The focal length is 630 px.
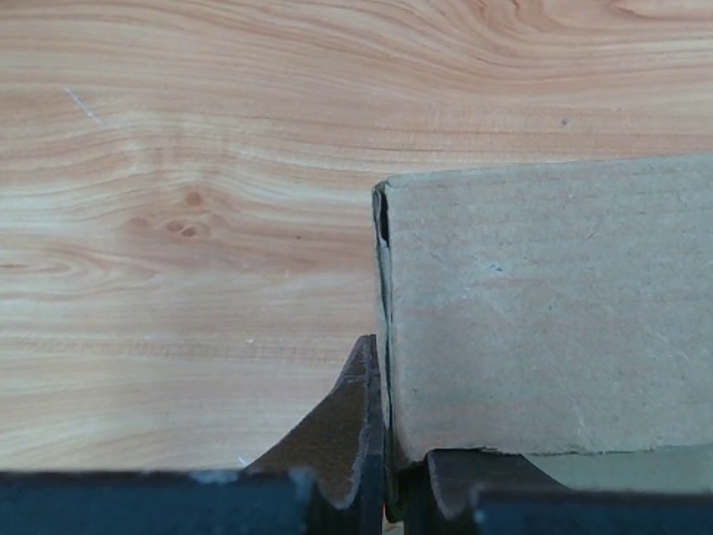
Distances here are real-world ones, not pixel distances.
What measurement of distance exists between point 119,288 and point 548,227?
149mm

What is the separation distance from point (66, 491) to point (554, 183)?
3.39 inches

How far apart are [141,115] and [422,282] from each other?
0.158m

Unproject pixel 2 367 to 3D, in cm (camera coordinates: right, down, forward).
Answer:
(-10.9, 3.1, 20.2)

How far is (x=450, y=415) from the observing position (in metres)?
0.090

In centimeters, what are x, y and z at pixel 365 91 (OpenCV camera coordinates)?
(0.3, -5.9, 21.4)

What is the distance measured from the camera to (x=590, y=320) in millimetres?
93

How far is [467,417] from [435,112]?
0.459ft

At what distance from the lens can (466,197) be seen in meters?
0.102

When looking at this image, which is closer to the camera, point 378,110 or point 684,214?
point 684,214

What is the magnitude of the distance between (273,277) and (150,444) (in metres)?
0.061

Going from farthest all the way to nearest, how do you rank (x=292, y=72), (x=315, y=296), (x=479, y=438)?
(x=292, y=72), (x=315, y=296), (x=479, y=438)

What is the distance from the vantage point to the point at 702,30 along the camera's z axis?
20.7cm

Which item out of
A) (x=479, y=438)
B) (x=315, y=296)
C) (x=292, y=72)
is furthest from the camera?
(x=292, y=72)

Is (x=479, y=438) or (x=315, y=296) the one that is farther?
(x=315, y=296)

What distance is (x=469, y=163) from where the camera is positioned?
20.3cm

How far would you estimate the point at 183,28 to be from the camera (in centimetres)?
22.9

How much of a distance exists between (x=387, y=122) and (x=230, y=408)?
0.339 ft

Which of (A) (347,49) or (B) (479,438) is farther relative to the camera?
(A) (347,49)

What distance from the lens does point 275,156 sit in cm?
21.1

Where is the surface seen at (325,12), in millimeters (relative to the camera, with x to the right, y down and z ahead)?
(-10, -89, 224)

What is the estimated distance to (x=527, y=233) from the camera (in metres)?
0.099

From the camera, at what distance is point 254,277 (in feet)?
0.657
